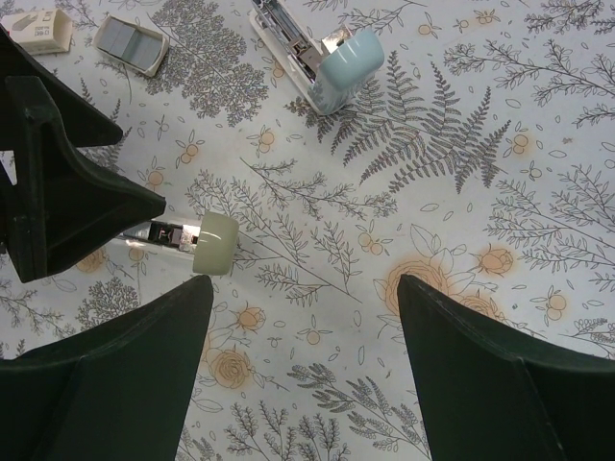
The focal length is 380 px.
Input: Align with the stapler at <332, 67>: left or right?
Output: Right
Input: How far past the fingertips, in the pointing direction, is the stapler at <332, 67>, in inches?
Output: 3.3 inches
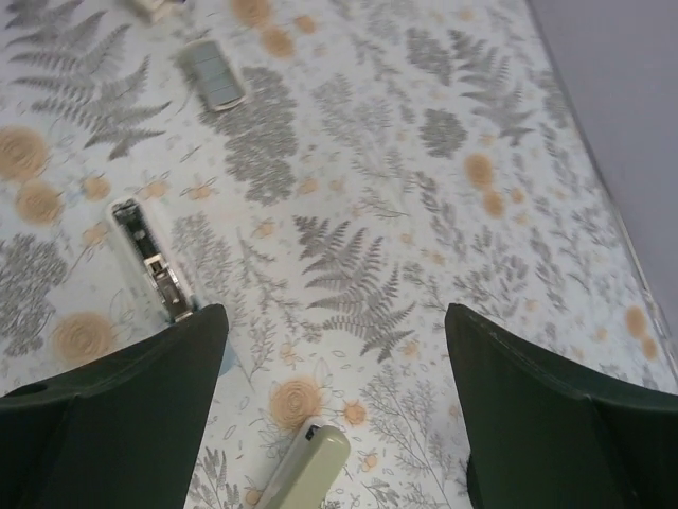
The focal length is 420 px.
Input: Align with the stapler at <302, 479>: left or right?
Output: Left
